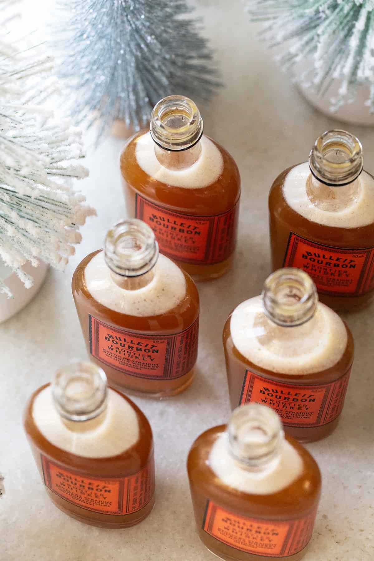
The miniature bourbon bottle at pixel [184, 188] — how wide is it in reality?
Answer: 4.8 centimetres
Measure the white foam at pixel [288, 340] for me, longest side.
Answer: 4.4 centimetres
Grasp planning: width of the bottle neck at pixel [334, 170]?
Answer: 2.0 centimetres
The bottle neck at pixel [334, 170] is how far from the camera?
Answer: 42.7 centimetres
I'm wondering how far the white foam at pixel [288, 340] is from the miniature bourbon bottle at pixel [184, 188].
Answer: 8.2 centimetres
